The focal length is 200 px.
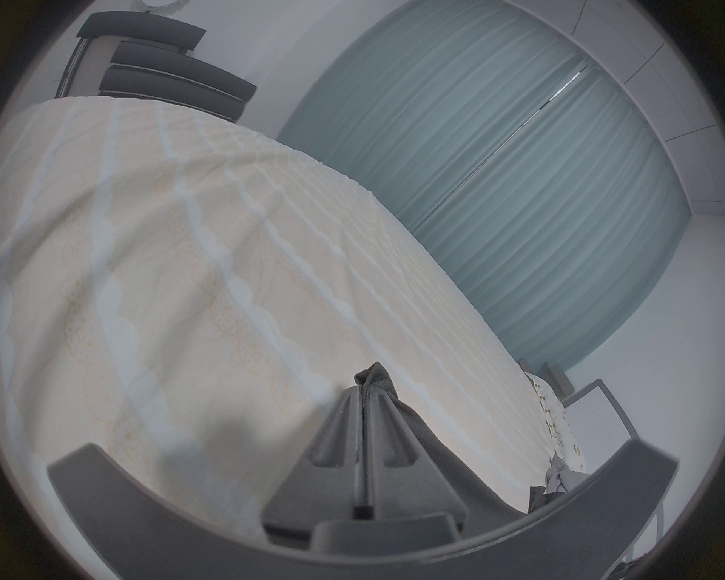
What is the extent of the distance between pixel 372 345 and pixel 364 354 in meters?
0.016

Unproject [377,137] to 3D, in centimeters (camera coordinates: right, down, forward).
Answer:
(11.1, -114.4, 124.7)

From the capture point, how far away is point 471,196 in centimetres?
111.5

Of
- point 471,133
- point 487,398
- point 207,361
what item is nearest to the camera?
point 207,361

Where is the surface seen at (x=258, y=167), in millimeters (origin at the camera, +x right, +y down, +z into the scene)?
(-168, -198, 263)

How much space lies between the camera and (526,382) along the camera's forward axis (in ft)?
2.696

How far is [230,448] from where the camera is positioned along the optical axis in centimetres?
6.0

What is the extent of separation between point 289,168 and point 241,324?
39.4 centimetres

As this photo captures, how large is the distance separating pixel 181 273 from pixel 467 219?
142.0cm

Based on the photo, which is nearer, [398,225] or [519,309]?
[398,225]

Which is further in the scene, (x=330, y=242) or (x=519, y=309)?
(x=519, y=309)

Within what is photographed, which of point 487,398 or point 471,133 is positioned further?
point 471,133

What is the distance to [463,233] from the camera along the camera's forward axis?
1.198 metres

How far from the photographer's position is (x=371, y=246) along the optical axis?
36.5cm

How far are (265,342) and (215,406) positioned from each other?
4.7 cm

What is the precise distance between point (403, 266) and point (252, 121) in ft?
6.403

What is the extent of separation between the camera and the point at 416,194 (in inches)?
49.41

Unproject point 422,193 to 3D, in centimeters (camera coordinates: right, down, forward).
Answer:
(41.5, -65.9, 123.9)

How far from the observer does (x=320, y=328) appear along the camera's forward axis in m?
0.146

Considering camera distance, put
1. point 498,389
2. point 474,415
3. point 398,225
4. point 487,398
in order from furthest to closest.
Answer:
1. point 398,225
2. point 498,389
3. point 487,398
4. point 474,415

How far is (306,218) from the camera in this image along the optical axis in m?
0.257

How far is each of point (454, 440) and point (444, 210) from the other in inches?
52.88

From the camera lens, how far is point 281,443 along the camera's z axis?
0.076 meters
